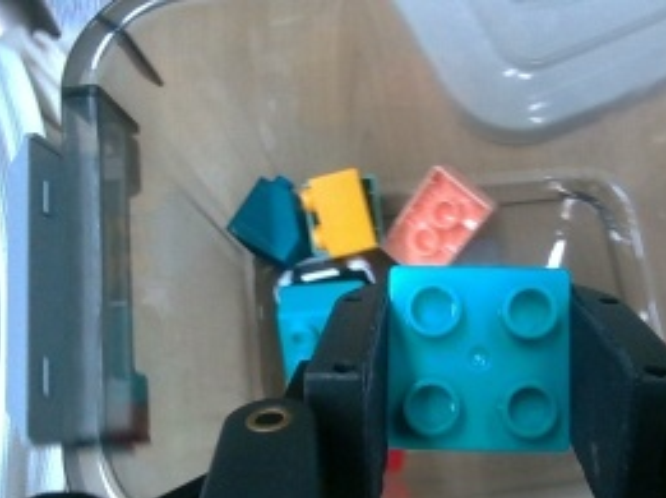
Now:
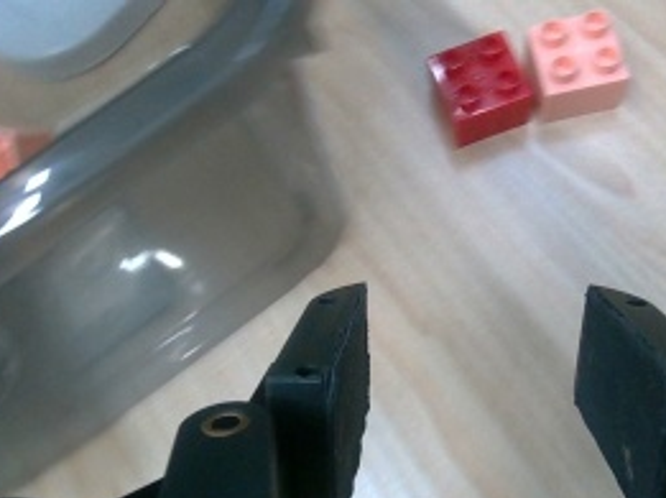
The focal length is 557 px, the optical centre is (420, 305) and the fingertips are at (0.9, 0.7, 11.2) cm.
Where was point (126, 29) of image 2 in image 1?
[584, 119]
